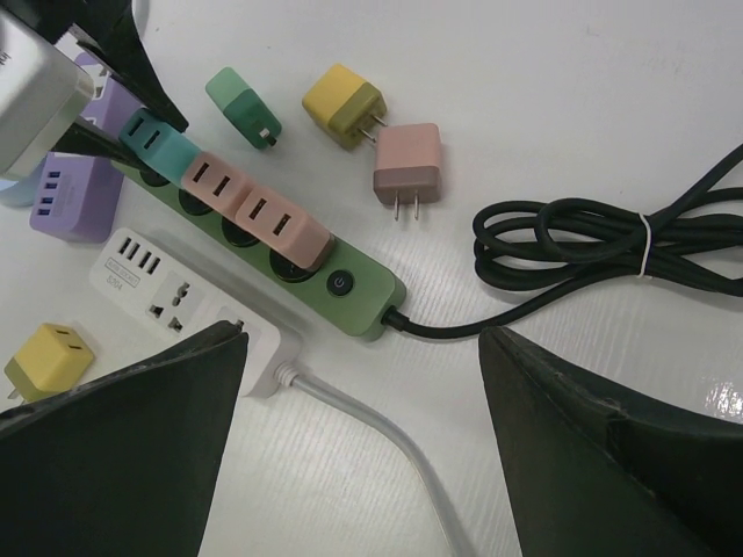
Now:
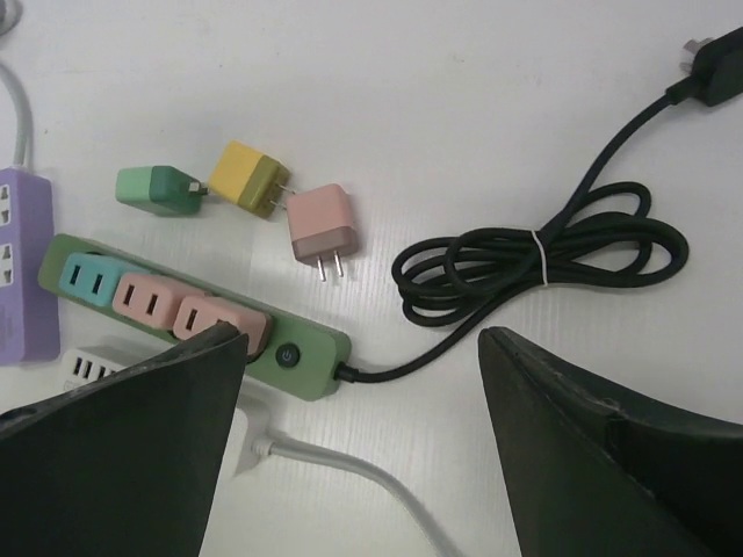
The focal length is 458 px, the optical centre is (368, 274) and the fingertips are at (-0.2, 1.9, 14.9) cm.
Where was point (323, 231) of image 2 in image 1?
[410, 166]
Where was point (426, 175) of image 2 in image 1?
[530, 140]
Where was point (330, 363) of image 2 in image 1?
[381, 303]
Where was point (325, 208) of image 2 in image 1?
[417, 144]
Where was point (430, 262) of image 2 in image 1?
[515, 222]
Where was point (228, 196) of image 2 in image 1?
[319, 113]
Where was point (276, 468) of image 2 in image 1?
[294, 402]
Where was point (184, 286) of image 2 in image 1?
[256, 181]
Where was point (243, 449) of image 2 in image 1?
[264, 372]
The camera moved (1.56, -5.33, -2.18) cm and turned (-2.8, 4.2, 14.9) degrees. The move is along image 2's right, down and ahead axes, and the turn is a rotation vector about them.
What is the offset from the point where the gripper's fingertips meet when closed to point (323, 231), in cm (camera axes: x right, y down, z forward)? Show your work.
Same point in image 1: (410, 166)
Lens distortion: small
Without the rotation = (410, 166) rotated by (2.8, -4.2, -14.9) degrees = (345, 140)
Parallax in y = 140 - 231 = -91 px
Pixels from centre = 140 - 274 = -134 px
Depth = (focal length · move down - pixels from centre · move ahead) / parallax = (458 · (-5.33) - (-134) · (-2.18)) / (-91) = (-2441.14 - 292.12) / (-91) = -2733.26 / (-91) = 30.0 cm
Right of the camera = (x - centre x) · depth / focal length = (323 - 368) · 30.0 / 458 = -2.9 cm
Down from the camera = (y - centre y) · depth / focal length = (231 - 274) · 30.0 / 458 = -2.8 cm
Offset = (right, down, depth) - fingertips = (-2.9, -2.8, 30.0) - (-0.2, 1.9, 14.9) = (-2.7, -4.7, 15.1) cm
Would closing now pinch that exact spot? no
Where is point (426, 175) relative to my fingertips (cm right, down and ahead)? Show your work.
Same point in image 1: (530, 140)
Lens distortion: small
Without the rotation = (530, 140) rotated by (2.8, -4.2, -14.9) degrees = (454, 86)
Parallax in y = 86 - 175 = -89 px
Pixels from centre = 86 - 274 = -188 px
Depth = (focal length · move down - pixels from centre · move ahead) / parallax = (458 · (-5.33) - (-188) · (-2.18)) / (-89) = (-2441.14 - 409.84) / (-89) = -2850.98 / (-89) = 32.0 cm
Right of the camera = (x - centre x) · depth / focal length = (426 - 368) · 32.0 / 458 = 4.1 cm
Down from the camera = (y - centre y) · depth / focal length = (175 - 274) · 32.0 / 458 = -6.9 cm
Offset = (right, down, depth) - fingertips = (4.1, -6.9, 32.0) - (-0.2, 1.9, 14.9) = (4.3, -8.8, 17.1) cm
Would closing now pinch that exact spot? no
